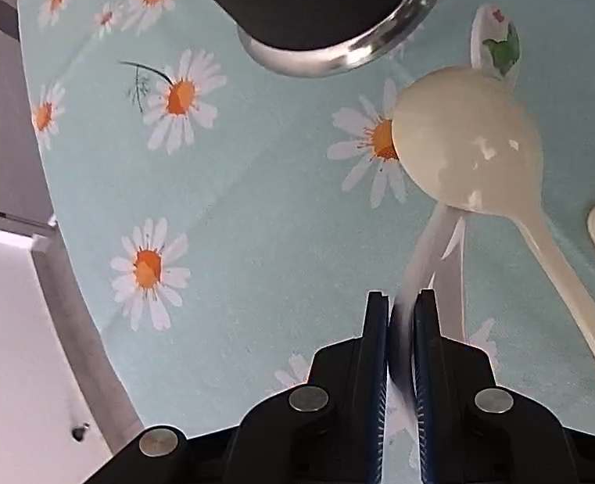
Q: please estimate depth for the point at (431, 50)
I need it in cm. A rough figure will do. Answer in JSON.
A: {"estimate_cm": 20}
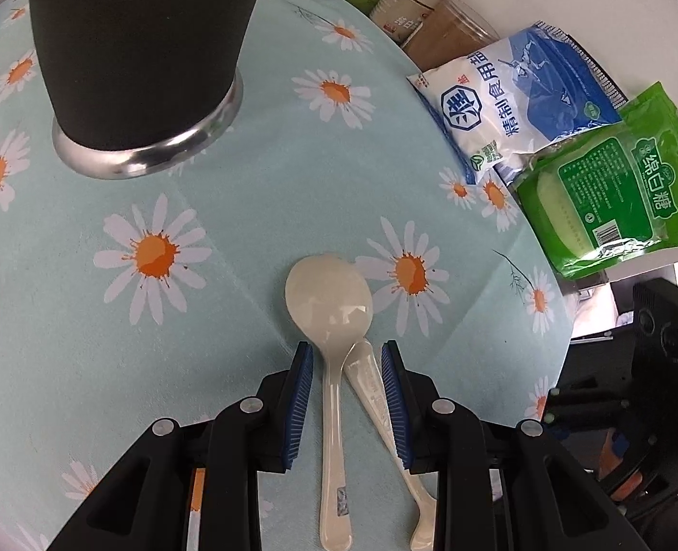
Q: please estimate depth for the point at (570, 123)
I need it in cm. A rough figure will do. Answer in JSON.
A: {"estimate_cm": 17}
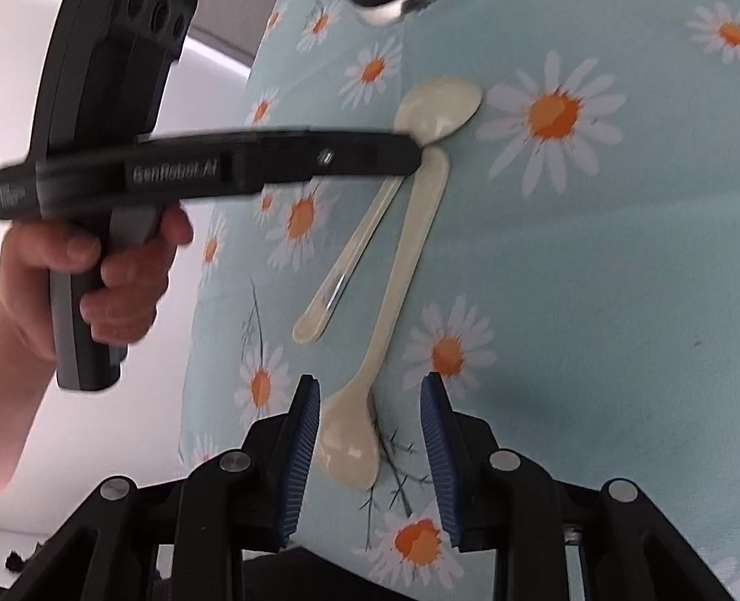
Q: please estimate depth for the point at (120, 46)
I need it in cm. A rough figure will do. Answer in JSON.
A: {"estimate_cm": 11}
